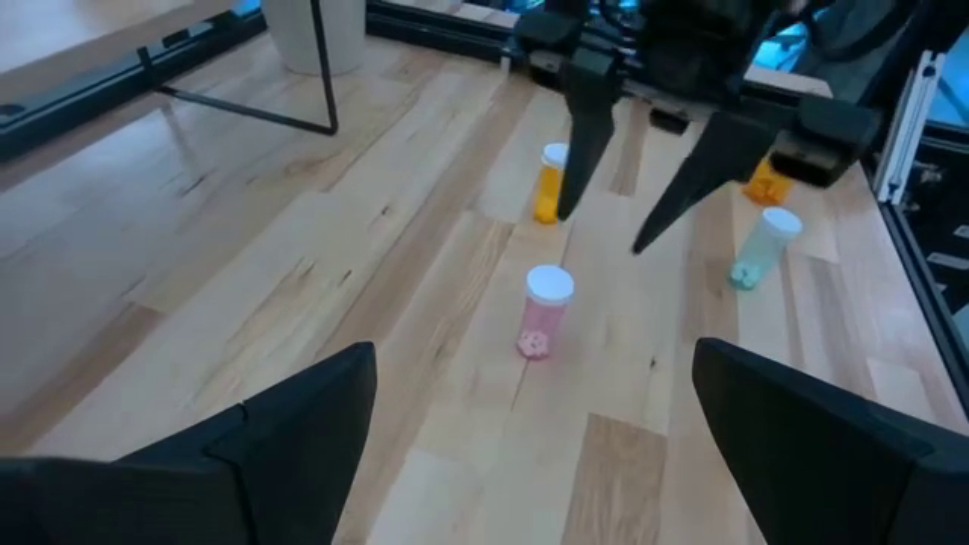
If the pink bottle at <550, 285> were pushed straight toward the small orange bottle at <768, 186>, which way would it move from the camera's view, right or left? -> Right.
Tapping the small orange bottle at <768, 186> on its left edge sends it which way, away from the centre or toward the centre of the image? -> Away from the centre.
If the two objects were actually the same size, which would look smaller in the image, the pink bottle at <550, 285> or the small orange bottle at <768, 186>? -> The small orange bottle.
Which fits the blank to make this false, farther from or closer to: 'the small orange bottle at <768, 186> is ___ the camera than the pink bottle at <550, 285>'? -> Closer to.
